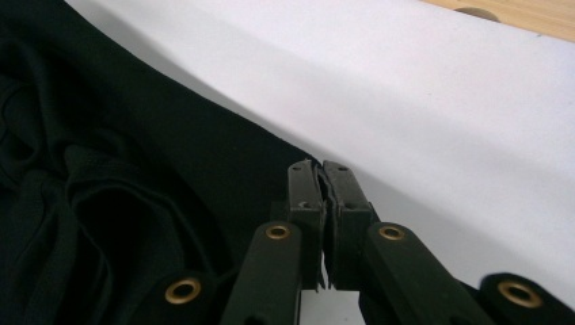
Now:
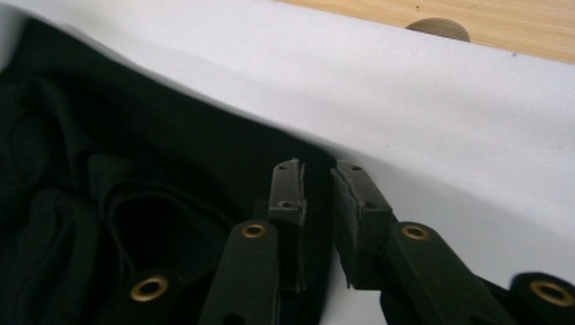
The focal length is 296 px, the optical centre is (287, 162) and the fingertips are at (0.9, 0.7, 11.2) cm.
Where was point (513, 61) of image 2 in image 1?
[536, 40]
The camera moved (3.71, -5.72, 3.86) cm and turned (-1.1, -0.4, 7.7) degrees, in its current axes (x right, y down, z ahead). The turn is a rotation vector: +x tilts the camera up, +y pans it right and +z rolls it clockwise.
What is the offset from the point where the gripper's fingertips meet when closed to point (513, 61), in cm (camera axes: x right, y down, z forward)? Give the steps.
In image 1: (536, 40)
Lens distortion: small
Without the rotation = (536, 40) rotated by (1.1, 0.4, -7.7) degrees = (523, 0)
Parallax in y = 0 - 61 = -61 px
Pixels from centre = 0 - 162 = -162 px
Depth = (focal length * move down - pixels from centre * move ahead) / parallax = (296 * (-5.72) - (-162) * 3.86) / (-61) = (-1693.12 - (-625.32)) / (-61) = -1067.8 / (-61) = 17.5 cm
Right of the camera: about 13.6 cm
Down from the camera: about -6.0 cm
Offset = (right, down, depth) - fingertips = (13.6, -6.0, 17.5) - (0.9, 0.7, 11.2) = (12.7, -6.7, 6.3) cm
Between the fingers? no
